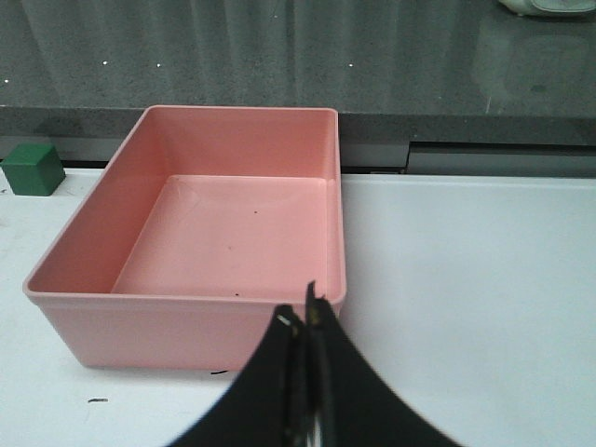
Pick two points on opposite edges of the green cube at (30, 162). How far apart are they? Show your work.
Physical size ≈ 7.3 cm
Edges: (21, 144), (46, 195)
Size in pixels = √((46 − 21)² + (195 − 144)²) = 57 px
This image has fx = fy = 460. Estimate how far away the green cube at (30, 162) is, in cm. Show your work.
Depth = focal length × physical size ÷ size in pixels = 460 × 7.3 ÷ 57 = 58.9 cm
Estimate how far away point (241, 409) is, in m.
0.071
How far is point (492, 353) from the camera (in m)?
0.413
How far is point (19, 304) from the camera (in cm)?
46.1
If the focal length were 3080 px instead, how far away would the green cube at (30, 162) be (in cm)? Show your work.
Depth = focal length × physical size ÷ size in pixels = 3080 × 7.3 ÷ 57 = 394.5 cm
